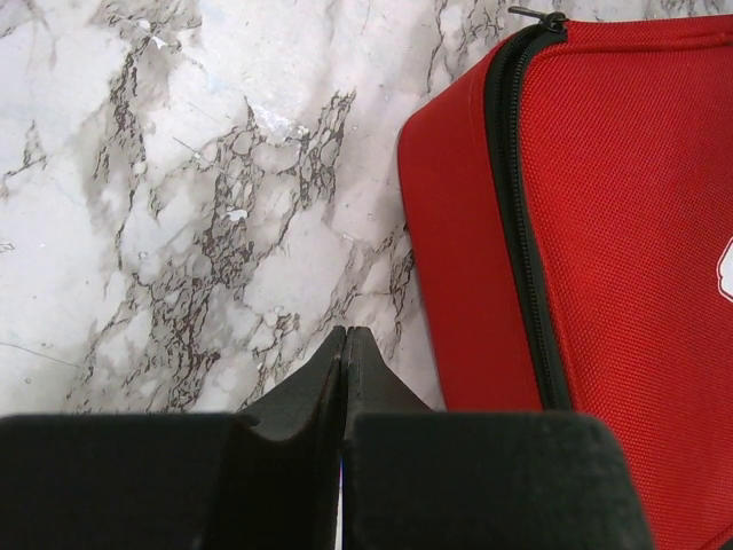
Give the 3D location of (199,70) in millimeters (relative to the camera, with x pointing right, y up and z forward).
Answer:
(-82, 100, 213)

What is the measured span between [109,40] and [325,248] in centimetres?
13.5

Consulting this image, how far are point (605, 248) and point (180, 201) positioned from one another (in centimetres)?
18.5

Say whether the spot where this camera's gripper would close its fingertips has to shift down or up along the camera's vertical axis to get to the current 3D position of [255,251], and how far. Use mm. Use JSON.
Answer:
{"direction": "up", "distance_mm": 33}

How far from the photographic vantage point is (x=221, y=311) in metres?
0.214

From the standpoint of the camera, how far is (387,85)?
0.816 ft

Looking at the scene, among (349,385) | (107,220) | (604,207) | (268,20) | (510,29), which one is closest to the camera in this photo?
(349,385)

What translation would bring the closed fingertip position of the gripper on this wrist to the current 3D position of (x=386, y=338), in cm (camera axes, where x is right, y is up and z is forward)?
(1.6, -1.3, 9.5)

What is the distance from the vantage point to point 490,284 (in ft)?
0.595

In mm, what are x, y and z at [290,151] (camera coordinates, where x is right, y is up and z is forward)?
(-41, 66, 228)

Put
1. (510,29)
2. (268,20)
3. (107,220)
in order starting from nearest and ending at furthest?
(107,220) → (268,20) → (510,29)

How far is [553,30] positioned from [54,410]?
0.846 ft

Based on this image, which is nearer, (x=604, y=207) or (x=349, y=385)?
(x=349, y=385)

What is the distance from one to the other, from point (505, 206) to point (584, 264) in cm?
3.8

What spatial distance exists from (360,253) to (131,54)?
0.463ft

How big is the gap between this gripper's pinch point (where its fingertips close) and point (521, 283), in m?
0.068

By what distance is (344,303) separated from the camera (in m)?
0.236

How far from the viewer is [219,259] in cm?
21.4

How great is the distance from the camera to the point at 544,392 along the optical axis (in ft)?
0.548

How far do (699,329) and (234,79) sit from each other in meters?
0.239

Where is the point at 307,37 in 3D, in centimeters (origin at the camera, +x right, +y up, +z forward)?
(-3.3, 12.7, 23.3)

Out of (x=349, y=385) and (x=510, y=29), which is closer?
(x=349, y=385)

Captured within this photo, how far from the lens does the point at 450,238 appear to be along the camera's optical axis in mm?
203

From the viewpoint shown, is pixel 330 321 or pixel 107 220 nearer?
pixel 107 220

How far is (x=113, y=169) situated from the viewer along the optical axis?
19.8cm

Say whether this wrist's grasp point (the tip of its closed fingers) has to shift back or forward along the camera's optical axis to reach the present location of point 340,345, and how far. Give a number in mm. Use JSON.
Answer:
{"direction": "back", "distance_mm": 25}

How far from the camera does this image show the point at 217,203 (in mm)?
214
